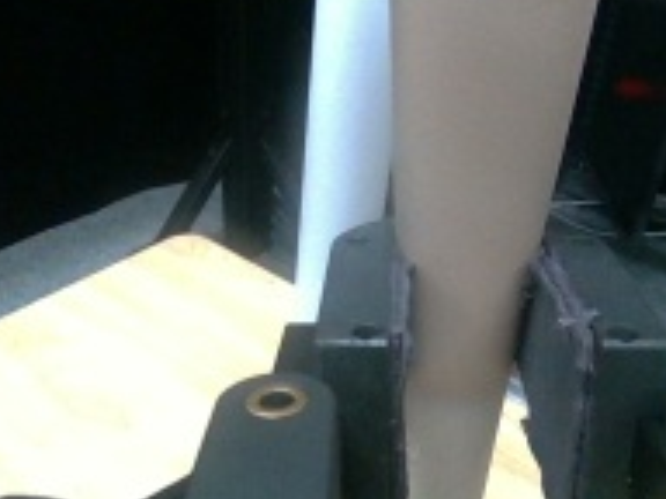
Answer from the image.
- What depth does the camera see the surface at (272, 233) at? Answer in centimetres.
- Around 186.5 centimetres
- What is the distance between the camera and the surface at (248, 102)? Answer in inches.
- Around 64.1 inches
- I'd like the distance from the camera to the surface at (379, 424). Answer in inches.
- Around 3.0 inches
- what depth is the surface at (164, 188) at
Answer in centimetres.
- Around 193.1 centimetres
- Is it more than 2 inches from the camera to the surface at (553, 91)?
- Yes
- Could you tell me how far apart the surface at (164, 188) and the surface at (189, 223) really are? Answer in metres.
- Around 0.299 metres
